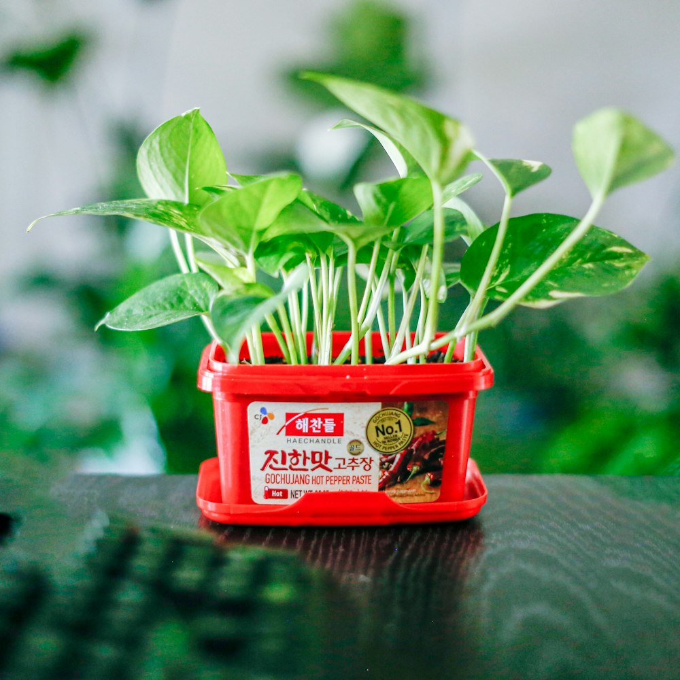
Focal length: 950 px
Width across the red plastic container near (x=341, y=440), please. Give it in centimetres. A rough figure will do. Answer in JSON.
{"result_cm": 12}
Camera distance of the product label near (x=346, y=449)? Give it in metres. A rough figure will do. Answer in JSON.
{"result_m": 0.44}
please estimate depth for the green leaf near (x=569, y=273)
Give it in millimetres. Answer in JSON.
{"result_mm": 434}
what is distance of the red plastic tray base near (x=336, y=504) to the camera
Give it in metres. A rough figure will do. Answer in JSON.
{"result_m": 0.45}
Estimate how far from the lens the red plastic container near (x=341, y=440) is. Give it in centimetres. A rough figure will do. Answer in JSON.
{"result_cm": 44}
